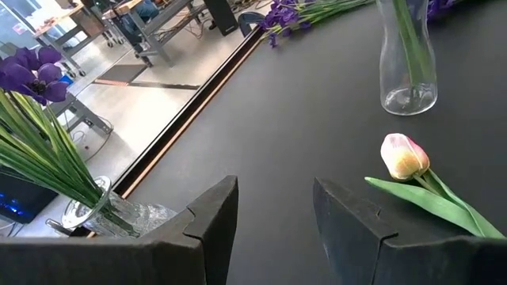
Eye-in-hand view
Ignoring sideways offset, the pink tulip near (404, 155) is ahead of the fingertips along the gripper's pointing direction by 12cm.
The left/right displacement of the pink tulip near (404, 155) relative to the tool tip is 12cm right.
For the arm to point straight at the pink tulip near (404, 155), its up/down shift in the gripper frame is 3cm down.
